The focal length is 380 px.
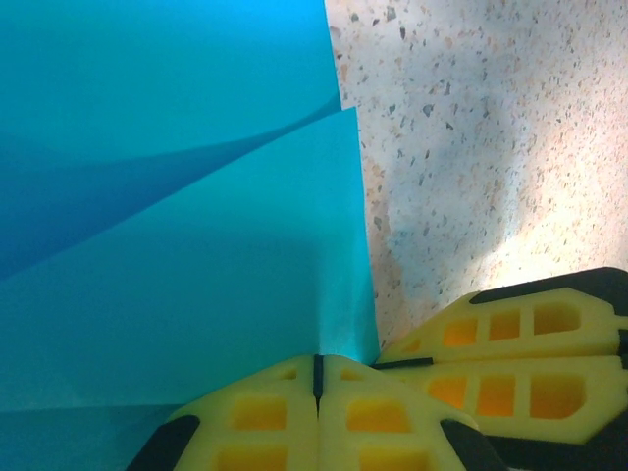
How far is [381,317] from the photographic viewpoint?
0.110m

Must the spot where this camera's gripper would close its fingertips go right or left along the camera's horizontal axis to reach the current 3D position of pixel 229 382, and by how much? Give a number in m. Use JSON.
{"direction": "left", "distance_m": 0.018}

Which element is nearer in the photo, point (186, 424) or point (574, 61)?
point (186, 424)

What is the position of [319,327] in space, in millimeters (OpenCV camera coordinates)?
(1, 22, 90)

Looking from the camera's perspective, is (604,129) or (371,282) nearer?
(371,282)

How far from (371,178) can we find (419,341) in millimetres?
50

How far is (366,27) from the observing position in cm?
7.9

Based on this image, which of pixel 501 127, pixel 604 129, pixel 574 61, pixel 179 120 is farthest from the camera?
pixel 604 129

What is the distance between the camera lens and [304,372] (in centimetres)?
8.0

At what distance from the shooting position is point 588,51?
16.3 cm

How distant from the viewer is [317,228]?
0.082 m

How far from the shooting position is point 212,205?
6.5 cm

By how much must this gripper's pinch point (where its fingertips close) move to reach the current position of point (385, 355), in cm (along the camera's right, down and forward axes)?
(2.0, 0.1, 1.9)

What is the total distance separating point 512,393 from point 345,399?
0.127ft

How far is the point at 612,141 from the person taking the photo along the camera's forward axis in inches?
8.77

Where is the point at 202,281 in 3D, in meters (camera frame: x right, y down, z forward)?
(-0.019, 0.008, 0.066)

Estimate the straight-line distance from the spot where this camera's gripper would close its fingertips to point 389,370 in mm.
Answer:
24

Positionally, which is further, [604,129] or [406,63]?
[604,129]

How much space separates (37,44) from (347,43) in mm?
53

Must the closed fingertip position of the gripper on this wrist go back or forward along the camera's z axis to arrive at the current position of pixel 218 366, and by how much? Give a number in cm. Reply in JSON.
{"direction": "back", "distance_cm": 2.1}

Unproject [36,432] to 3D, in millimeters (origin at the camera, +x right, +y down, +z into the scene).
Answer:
(-40, 28, 54)

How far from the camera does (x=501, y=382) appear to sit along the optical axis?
8.3 centimetres

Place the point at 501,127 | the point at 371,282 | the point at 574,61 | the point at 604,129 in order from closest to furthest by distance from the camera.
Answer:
the point at 371,282 → the point at 501,127 → the point at 574,61 → the point at 604,129

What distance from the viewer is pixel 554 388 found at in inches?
3.05

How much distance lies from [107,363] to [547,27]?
16.4 centimetres

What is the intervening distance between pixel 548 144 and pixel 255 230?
0.145 metres

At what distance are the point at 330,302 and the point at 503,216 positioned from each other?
9.3cm
